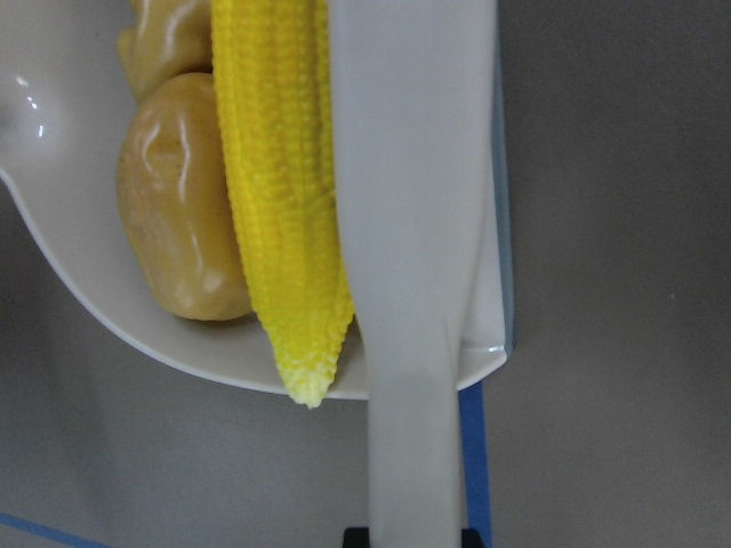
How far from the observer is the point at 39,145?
0.678ft

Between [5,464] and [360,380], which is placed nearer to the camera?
[360,380]

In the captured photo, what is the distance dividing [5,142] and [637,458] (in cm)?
26.6

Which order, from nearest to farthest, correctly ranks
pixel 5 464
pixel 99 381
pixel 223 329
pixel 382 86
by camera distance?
1. pixel 382 86
2. pixel 223 329
3. pixel 99 381
4. pixel 5 464

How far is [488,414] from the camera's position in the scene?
0.217 metres

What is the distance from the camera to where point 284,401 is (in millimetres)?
262

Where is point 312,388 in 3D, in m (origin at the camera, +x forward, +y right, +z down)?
(0.168, -0.017, 0.037)

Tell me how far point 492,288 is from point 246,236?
94 mm

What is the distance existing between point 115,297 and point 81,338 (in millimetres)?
142

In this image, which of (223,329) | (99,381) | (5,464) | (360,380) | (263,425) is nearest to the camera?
(360,380)

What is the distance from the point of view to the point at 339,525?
266 mm

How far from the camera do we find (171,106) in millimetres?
170

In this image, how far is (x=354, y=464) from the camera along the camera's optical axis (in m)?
0.253

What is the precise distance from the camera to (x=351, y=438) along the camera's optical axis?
0.250 m

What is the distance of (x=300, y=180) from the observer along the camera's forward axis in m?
0.150

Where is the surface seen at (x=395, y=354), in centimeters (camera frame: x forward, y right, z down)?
(11.6, 0.6, 1.8)

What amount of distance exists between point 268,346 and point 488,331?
82mm

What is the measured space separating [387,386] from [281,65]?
3.53 inches

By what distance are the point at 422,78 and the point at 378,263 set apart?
39 millimetres

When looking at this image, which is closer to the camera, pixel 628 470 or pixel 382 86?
pixel 382 86

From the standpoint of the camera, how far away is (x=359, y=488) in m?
0.255

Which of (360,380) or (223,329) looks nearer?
(360,380)

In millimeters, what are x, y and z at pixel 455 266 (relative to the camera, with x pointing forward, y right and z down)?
(115, 19, -1)
